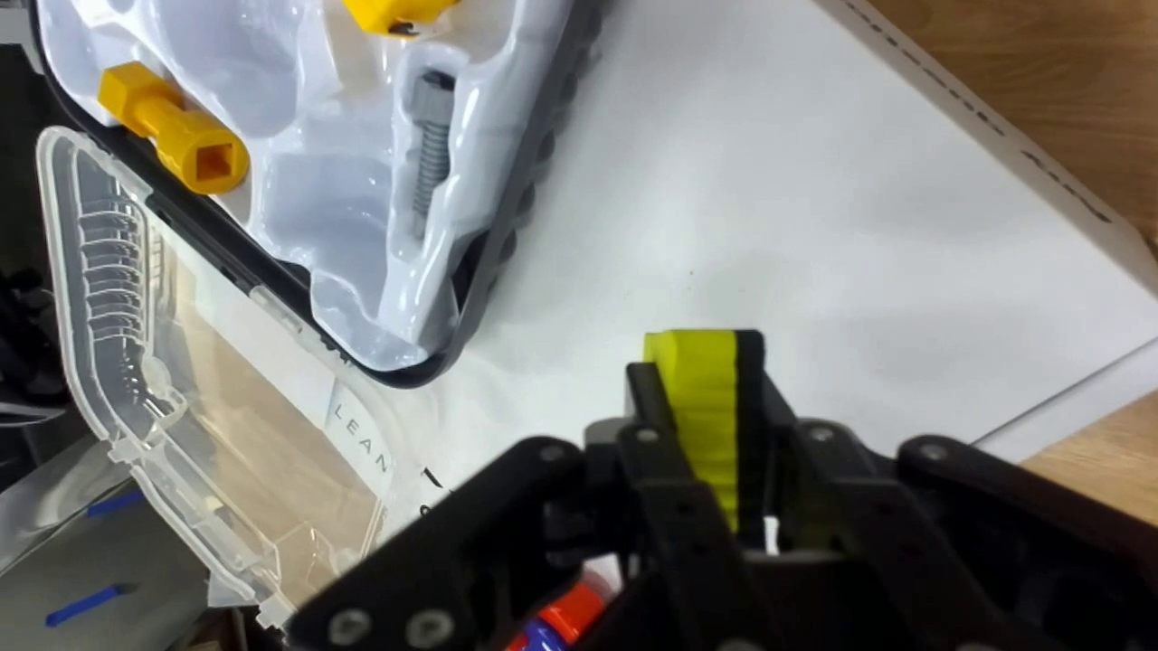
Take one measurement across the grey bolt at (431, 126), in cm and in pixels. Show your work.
Actual span ≈ 4.3 cm
Opposite edges: (428, 214), (434, 71)
Apparent span = √((434 - 428)² + (214 - 71)²) = 143 px
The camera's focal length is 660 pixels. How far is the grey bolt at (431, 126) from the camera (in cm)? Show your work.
Distance from the camera = focal length × actual span / apparent span = 660 × 4.3 / 143 = 19.8 cm
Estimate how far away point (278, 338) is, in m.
0.376
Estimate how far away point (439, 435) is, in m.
0.333
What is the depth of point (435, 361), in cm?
25.1
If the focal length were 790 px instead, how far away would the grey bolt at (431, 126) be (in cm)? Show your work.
Distance from the camera = focal length × actual span / apparent span = 790 × 4.3 / 143 = 23.8 cm
